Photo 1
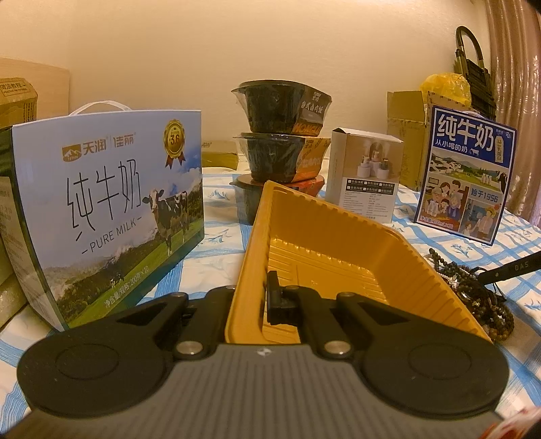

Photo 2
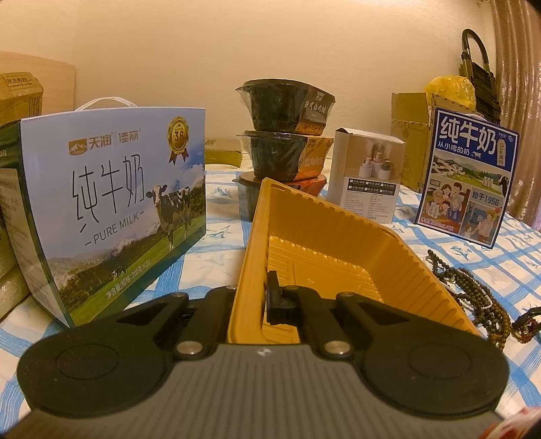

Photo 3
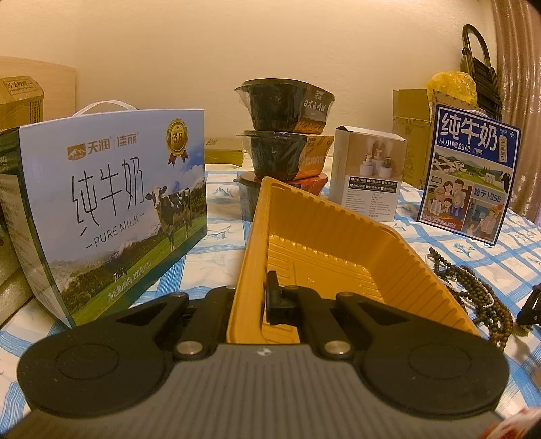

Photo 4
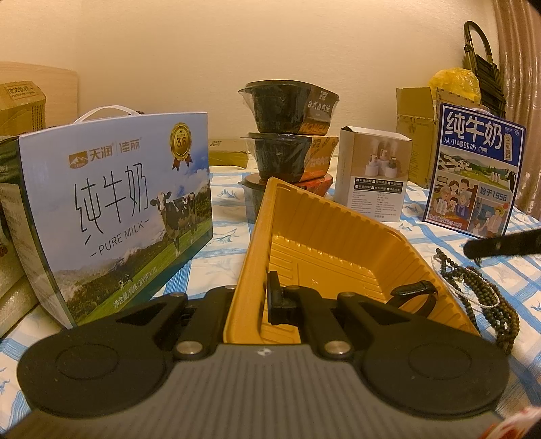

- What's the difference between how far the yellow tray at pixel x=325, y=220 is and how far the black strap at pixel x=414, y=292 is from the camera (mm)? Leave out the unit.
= 138
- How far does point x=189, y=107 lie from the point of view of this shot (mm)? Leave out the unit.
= 1104
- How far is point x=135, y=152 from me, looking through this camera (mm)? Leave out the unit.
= 215
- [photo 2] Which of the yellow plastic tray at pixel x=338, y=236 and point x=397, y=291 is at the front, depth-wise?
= point x=397, y=291
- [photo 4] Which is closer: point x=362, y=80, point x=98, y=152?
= point x=98, y=152
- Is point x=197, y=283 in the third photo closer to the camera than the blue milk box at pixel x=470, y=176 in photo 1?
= Yes.
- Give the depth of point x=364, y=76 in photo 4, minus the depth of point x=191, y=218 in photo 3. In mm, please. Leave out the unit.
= 762
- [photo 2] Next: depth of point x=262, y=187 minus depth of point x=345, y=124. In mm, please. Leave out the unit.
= -959
